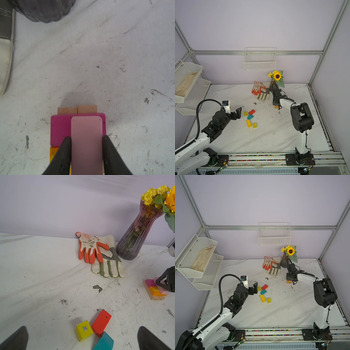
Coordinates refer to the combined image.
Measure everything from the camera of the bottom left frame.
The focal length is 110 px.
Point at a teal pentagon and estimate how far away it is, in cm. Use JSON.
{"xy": [102, 347], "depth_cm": 23.9}
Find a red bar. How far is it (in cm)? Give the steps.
Position in the image: (101, 322)
Edges: (94, 333), (108, 313)
Size in the image = √((108 - 94)² + (333 - 313)²) = 24 px
Physical size ≈ 6.1 cm
Distance from the camera = focal length × physical size / size in the image = 110 × 6.1 / 24 = 28.0 cm
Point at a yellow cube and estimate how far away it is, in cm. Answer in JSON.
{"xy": [83, 330], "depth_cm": 24.3}
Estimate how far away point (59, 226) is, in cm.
50.1
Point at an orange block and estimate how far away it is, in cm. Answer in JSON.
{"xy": [154, 291], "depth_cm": 38.0}
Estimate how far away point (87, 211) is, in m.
0.487
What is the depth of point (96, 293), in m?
0.352
